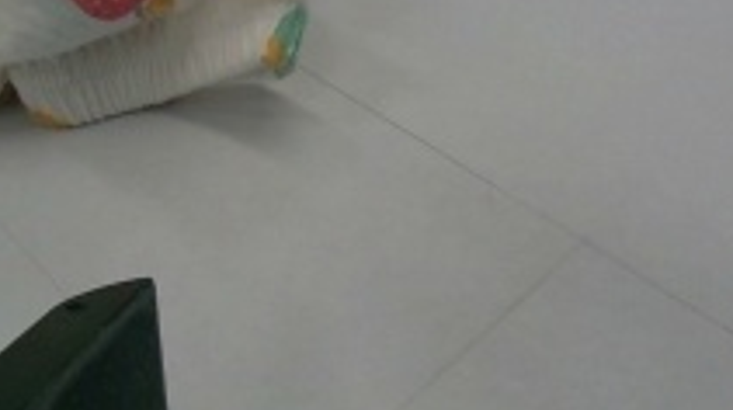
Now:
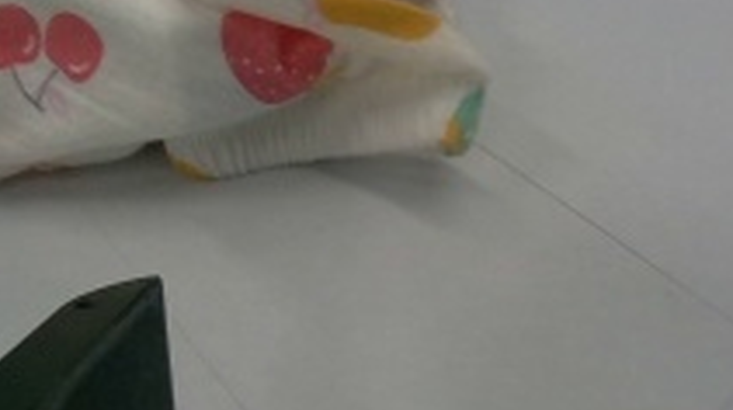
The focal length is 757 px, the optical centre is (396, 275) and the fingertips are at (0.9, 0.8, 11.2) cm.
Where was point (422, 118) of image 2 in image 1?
[246, 37]
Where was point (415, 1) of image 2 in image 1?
out of view
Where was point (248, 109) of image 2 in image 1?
[77, 23]
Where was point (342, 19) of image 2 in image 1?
out of view
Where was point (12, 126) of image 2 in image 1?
out of view
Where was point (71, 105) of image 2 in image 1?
out of view
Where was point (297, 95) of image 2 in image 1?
[127, 14]
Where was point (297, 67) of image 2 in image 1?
out of view
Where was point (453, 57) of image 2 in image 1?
out of view
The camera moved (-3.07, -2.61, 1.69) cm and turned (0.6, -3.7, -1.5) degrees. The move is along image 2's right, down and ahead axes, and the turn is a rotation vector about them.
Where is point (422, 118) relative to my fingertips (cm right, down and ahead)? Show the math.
Same point in image 1: (246, 37)
Lens distortion: small
Corrected for the turn = (246, 37) rotated by (-0.6, 3.7, 1.5) degrees = (303, 45)
Parallax in x = 303 - 422 = -119 px
Pixels from centre = 303 - 396 = -93 px
Depth = (focal length * move right - pixels from centre * move ahead) / parallax = (757 * (-3.07) - (-93) * 1.69) / (-119) = (-2323.99 - (-157.17)) / (-119) = -2166.82 / (-119) = 18.2 cm
Right of the camera = (x - centre x) * depth / focal length = (422 - 396) * 18.2 / 757 = 0.6 cm
Down from the camera = (y - centre y) * depth / focal length = (118 - 275) * 18.2 / 757 = -3.8 cm
From the fingertips = (right, down, depth) - fingertips = (0.6, -3.8, 18.2) - (0.9, 0.8, 11.2) = (-0.3, -4.6, 7.0) cm
Between the fingers? no
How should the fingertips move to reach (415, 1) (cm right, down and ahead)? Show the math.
Same point in image 1: out of view, so can't triangulate
Estimated depth: about 19.3 cm
Right of the camera = (x - centre x) * depth / focal length = (415 - 396) * 19.3 / 757 = 0.5 cm
Down from the camera = (y - centre y) * depth / focal length = (1 - 275) * 19.3 / 757 = -7.0 cm
From the fingertips = (right, down, depth) - fingertips = (0.5, -7.0, 19.3) - (0.9, 0.8, 11.2) = (-0.4, -7.8, 8.1) cm
Between the fingers? no
